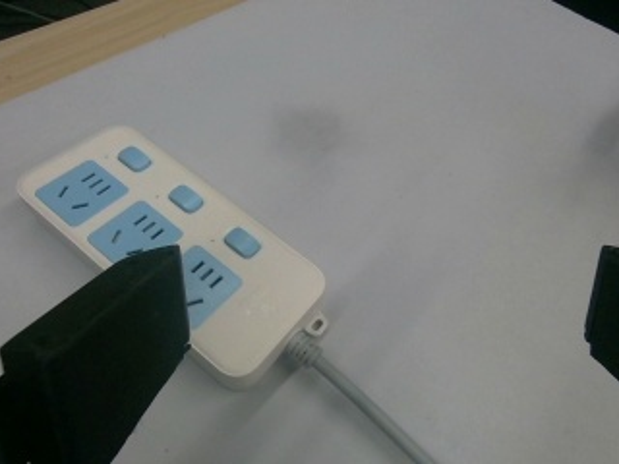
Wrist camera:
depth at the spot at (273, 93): 13.3 inches
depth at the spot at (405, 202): 11.4 inches
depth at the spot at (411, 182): 11.8 inches
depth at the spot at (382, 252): 10.4 inches
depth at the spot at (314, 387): 8.5 inches
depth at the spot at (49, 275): 9.4 inches
